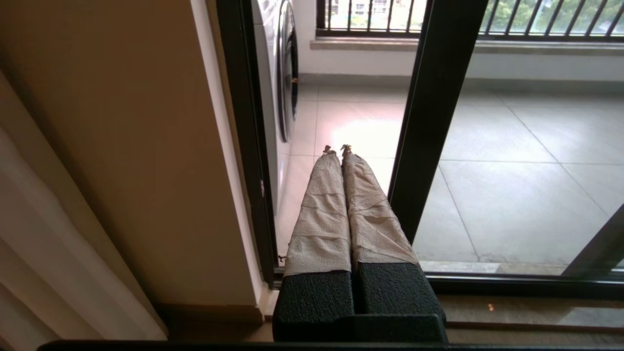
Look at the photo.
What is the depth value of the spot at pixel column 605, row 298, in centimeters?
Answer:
106.6
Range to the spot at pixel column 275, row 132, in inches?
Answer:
47.2
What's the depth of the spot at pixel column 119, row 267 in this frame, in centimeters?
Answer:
97.8
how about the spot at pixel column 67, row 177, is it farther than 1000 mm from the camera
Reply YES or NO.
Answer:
NO
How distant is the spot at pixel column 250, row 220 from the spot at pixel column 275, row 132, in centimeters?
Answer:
39.6
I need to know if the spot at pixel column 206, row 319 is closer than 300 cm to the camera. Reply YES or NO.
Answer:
YES
